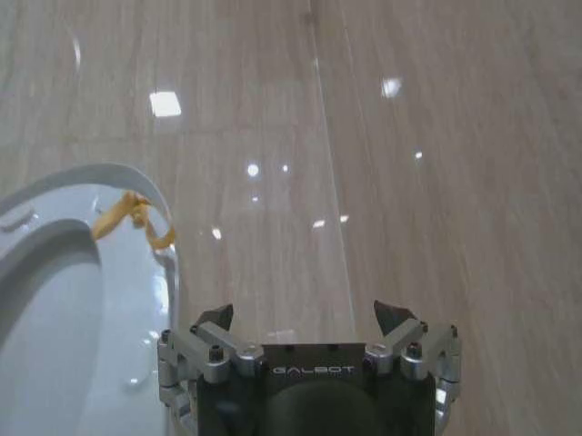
Prompt: Can you tell how far the lid at x=83, y=273 is from the camera (millimeters)? Leave out the unit.
Response: 424

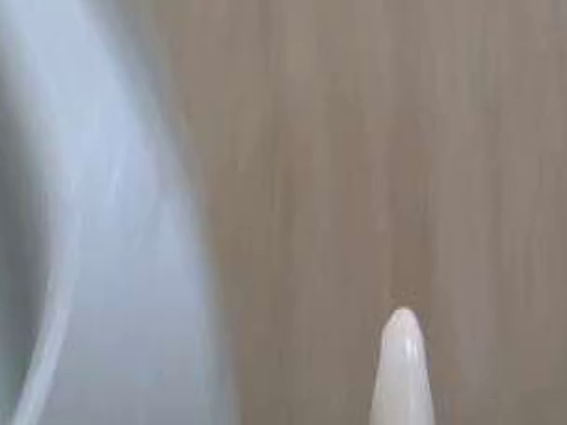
Prompt: Can you tell how far point x=32, y=58 is from the camera (millimeters)? Leave out the unit.
Response: 281

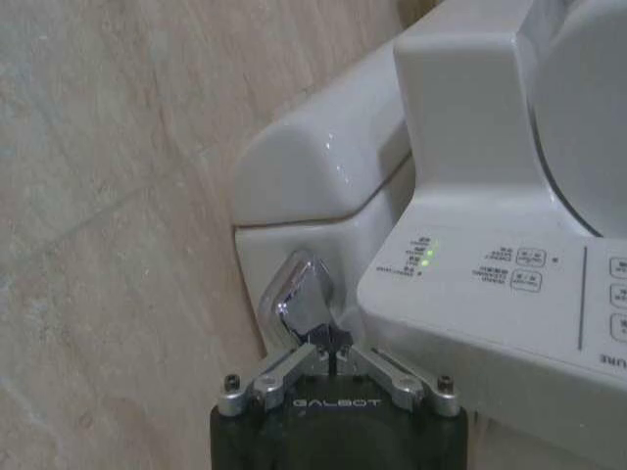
Prompt: Can you tell how far point x=534, y=283 is from the camera (millimeters)? Leave out the unit.
Response: 148

